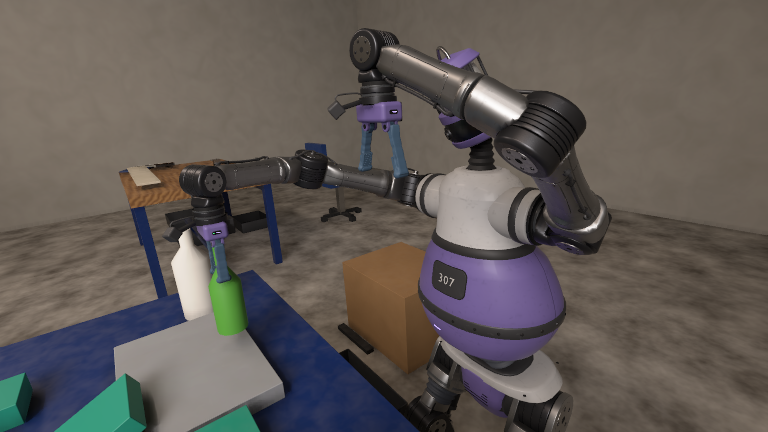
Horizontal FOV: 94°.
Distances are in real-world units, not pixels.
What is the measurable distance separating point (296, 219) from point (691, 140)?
15.355 feet

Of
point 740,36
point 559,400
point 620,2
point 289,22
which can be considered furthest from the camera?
point 289,22

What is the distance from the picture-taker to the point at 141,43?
5.674 metres

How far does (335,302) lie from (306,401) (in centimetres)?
206.1

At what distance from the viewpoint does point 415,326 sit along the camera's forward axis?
6.406 ft

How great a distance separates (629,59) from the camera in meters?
4.098

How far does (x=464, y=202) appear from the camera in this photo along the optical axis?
34.42 inches

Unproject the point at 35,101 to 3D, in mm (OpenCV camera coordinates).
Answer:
(-4931, -1620, 5090)

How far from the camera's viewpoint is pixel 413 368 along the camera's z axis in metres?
2.015

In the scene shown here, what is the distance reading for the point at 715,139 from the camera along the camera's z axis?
3.673m

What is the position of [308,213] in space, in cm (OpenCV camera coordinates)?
(-108.6, -3.6, 517.5)

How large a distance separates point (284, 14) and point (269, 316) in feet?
24.036

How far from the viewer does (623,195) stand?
4460 millimetres

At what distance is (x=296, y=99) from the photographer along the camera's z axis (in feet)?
24.180

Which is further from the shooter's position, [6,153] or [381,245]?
[6,153]

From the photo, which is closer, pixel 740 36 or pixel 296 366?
pixel 296 366

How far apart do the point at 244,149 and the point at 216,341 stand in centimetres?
666.0

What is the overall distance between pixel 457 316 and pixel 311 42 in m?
7.618

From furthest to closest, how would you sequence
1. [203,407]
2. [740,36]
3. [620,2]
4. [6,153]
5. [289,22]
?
[289,22]
[6,153]
[620,2]
[740,36]
[203,407]

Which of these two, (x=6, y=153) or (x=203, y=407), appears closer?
(x=203, y=407)

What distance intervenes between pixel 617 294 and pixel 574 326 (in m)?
0.613

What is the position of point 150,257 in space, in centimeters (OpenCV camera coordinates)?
(-185.2, 32.9, 285.3)

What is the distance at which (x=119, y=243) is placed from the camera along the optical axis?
4388 millimetres
